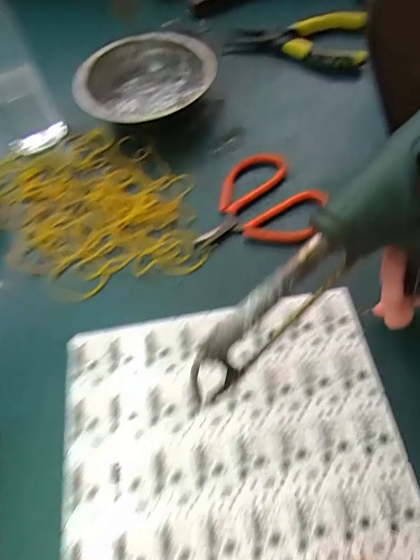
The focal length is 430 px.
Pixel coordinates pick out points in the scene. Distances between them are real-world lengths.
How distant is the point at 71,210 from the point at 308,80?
0.272 m

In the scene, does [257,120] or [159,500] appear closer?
[159,500]

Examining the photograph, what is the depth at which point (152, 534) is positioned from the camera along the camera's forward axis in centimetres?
24.9

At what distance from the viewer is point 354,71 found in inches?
16.39

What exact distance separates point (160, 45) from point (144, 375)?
1.054 ft

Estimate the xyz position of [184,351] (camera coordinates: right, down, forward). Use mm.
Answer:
(-18, 50, 303)

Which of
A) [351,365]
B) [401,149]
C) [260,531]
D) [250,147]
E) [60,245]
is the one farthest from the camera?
[250,147]

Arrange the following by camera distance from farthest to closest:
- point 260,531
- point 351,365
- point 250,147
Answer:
point 250,147 → point 351,365 → point 260,531

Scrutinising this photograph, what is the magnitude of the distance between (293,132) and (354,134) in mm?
56

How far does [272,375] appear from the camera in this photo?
0.289 meters

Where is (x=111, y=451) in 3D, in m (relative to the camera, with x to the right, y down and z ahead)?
(-0.062, 0.108, 0.275)

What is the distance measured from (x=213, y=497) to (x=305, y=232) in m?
0.198

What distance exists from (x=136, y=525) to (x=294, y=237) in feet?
0.735

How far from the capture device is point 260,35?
0.443 metres

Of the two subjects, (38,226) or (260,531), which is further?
(38,226)

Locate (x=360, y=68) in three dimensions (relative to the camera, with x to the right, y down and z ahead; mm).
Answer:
(149, -211, 414)

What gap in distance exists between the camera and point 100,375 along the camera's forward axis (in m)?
0.300

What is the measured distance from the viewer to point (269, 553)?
0.787ft

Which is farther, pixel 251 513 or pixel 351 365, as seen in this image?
pixel 351 365

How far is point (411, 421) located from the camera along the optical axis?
28.5cm

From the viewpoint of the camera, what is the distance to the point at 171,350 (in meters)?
0.305

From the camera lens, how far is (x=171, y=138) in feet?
1.324

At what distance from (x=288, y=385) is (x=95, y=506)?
5.49 inches
